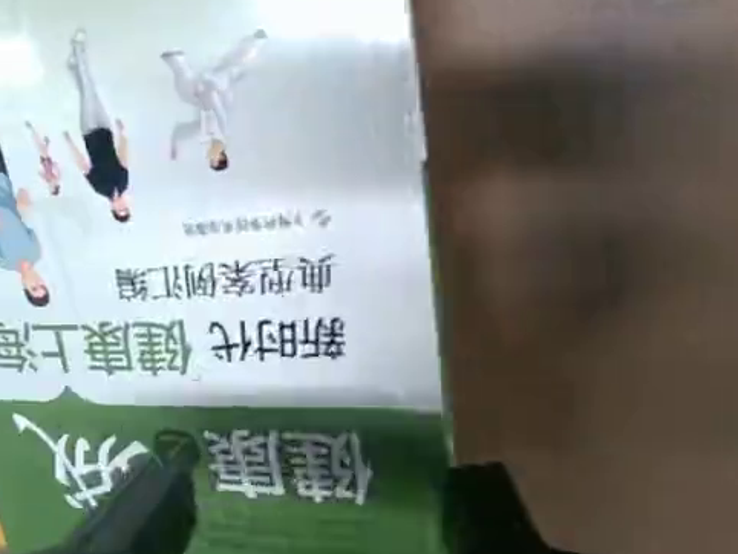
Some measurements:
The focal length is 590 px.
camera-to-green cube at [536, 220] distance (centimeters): Not in frame.
